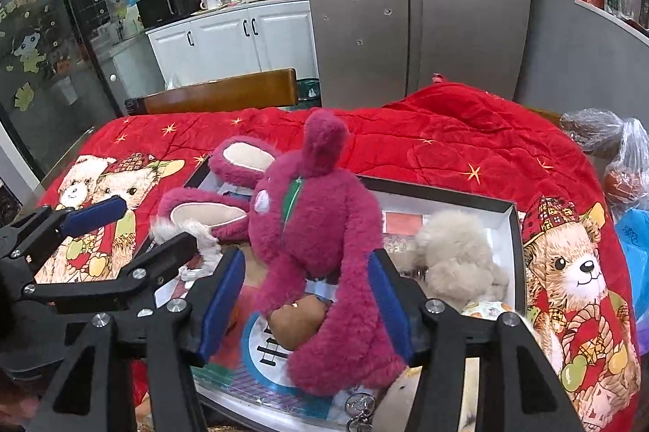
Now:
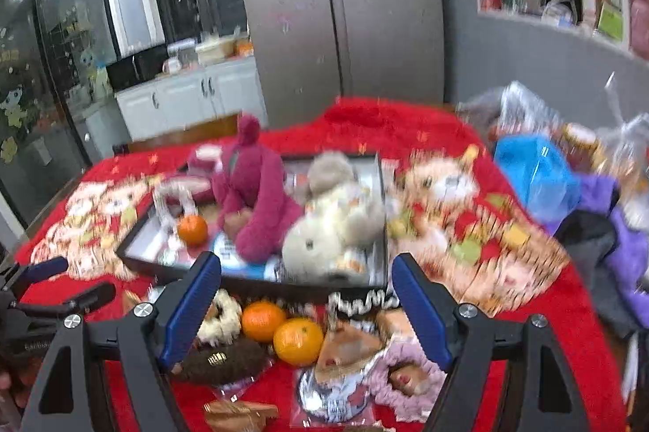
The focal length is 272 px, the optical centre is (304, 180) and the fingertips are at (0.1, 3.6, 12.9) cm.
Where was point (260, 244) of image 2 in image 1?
[334, 380]
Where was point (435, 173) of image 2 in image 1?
[570, 250]
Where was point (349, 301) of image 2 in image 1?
out of view
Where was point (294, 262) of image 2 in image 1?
[390, 428]
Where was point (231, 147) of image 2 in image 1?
[289, 167]
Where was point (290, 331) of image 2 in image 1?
out of view
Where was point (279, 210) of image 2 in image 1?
[372, 326]
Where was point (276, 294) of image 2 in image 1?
out of view
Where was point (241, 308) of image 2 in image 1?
out of view
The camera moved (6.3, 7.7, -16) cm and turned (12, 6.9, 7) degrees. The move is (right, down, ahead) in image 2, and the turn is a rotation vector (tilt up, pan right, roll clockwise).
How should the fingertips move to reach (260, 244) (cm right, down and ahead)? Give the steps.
Same point in image 1: (334, 380)
Lens distortion: too large to triangulate
Estimated depth ≈ 26.2 cm
Right of the camera ≈ -4.4 cm
Down from the camera ≈ 6.3 cm
From the fingertips = (right, down, depth) - fingertips = (-4.4, 6.3, 26.2) - (0.1, 3.6, 12.9) = (-4.5, 2.7, 13.3) cm
Between the fingers? no
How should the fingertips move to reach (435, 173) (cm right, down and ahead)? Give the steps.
Same point in image 1: (570, 250)
Lens distortion: too large to triangulate
Estimated depth ≈ 33.0 cm
Right of the camera ≈ 17.2 cm
Down from the camera ≈ -0.9 cm
From the fingertips = (right, down, depth) - fingertips = (17.2, -0.9, 33.0) - (0.1, 3.6, 12.9) = (17.1, -4.5, 20.1) cm
Between the fingers? no
